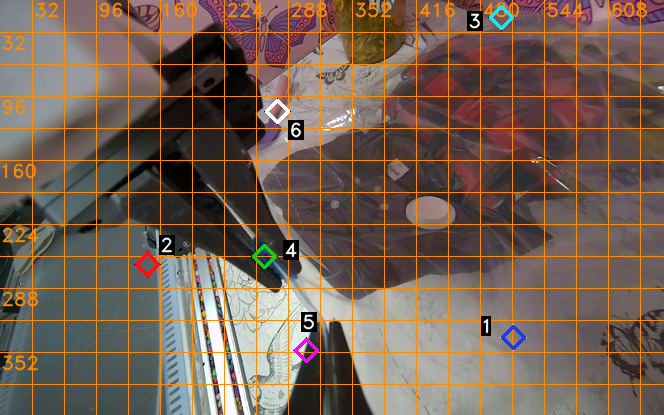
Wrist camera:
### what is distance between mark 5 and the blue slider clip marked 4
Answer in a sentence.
The straight-line distance between mark 5 and the blue slider clip marked 4 is 49 mm.

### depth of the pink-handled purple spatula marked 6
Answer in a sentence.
Measured from the camera, the pink-handled purple spatula marked 6 is 572 mm away.

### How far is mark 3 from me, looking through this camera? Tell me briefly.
The depth of mark 3 is 467 mm.

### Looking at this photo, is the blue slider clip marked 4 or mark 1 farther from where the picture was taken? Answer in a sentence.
Ranking the blue slider clip marked 4 and mark 1 by depth, the farther comes out as mark 1.

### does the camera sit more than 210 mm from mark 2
yes

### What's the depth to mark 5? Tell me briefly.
In camera coordinates, mark 5 has a depth of 78 mm.

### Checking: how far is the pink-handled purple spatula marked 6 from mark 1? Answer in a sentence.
Measured point to point, the pink-handled purple spatula marked 6 and mark 1 are 575 mm apart.

